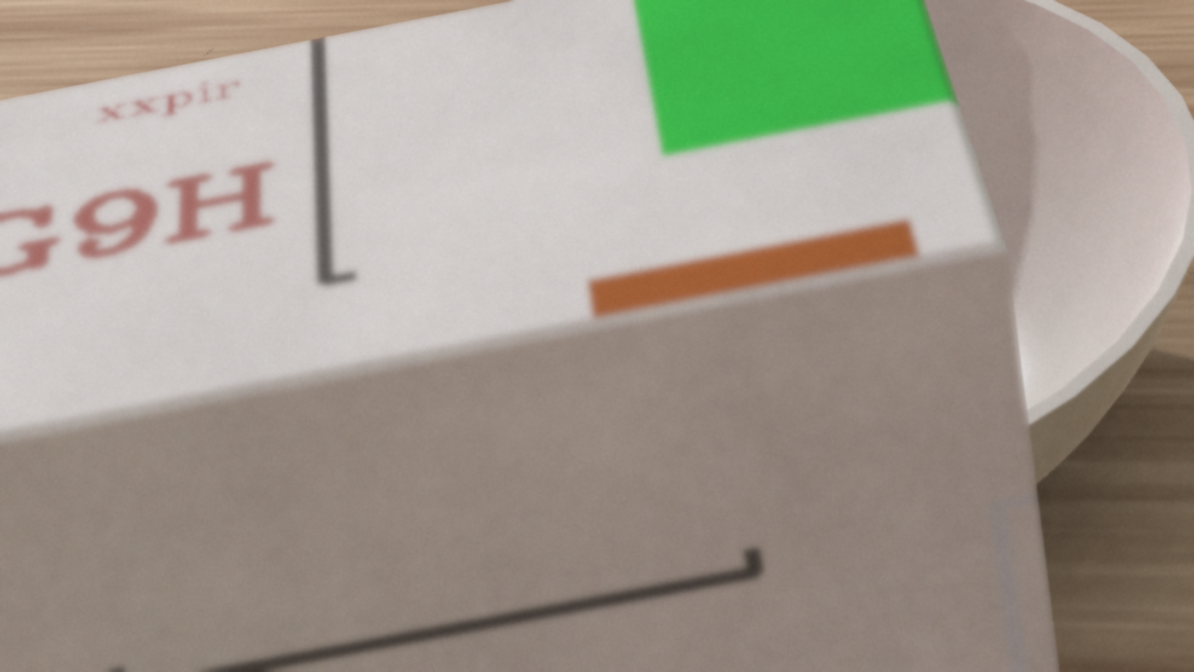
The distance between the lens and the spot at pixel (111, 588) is 31.7 centimeters.
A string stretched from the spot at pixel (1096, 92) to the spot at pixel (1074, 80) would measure 0.7 centimeters.
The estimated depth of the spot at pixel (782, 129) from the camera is 32.5 centimeters.
